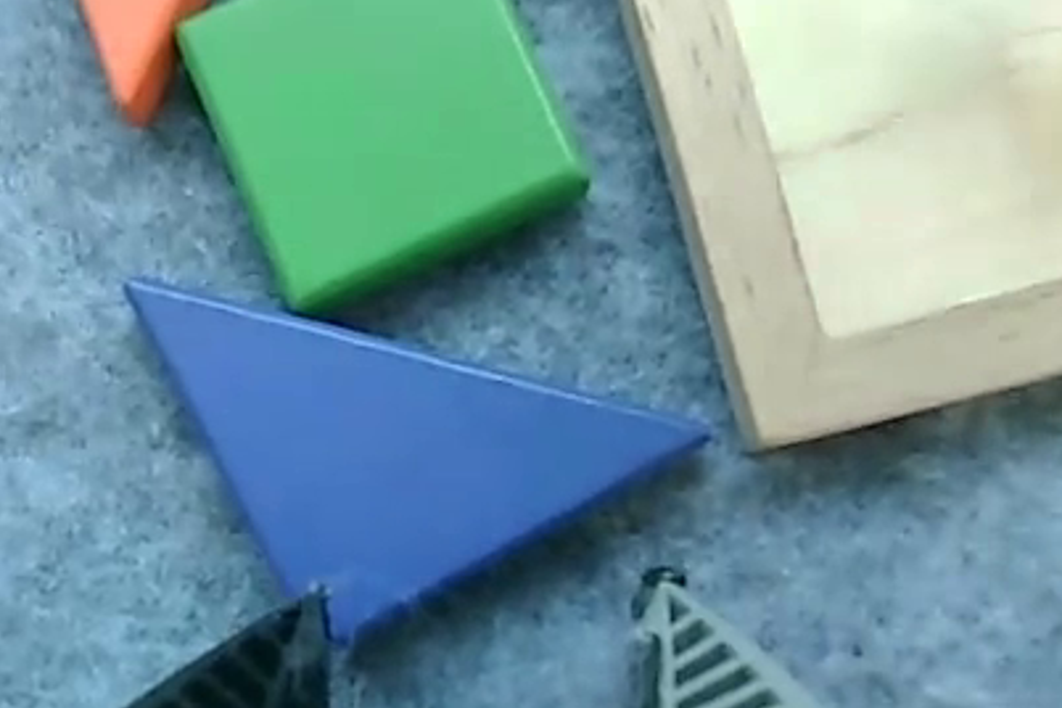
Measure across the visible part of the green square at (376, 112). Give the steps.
True span ≈ 3.4 cm
Endpoints: (235, 176), (526, 44)
Span in the image = √((526 − 235)² + (176 − 44)²) = 320 px
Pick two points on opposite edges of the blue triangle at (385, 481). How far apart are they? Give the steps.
True span ≈ 3.0 cm
Endpoints: (344, 637), (419, 353)
Span in the image = √((419 − 344)² + (637 − 353)²) = 294 px
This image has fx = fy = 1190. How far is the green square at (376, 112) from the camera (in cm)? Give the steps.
Distance from the camera = focal length × true span ÷ span in the image = 1190 × 3.4 ÷ 320 = 12.6 cm
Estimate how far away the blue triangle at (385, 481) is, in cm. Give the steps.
Distance from the camera = focal length × true span ÷ span in the image = 1190 × 3.0 ÷ 294 = 12.1 cm
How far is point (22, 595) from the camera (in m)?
0.14
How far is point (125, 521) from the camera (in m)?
0.14
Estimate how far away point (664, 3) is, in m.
0.13
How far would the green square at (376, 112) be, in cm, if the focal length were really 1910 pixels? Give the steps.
Distance from the camera = focal length × true span ÷ span in the image = 1910 × 3.4 ÷ 320 = 20.3 cm
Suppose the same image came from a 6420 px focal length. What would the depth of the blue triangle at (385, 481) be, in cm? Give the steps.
Distance from the camera = focal length × true span ÷ span in the image = 6420 × 3.0 ÷ 294 = 65.5 cm
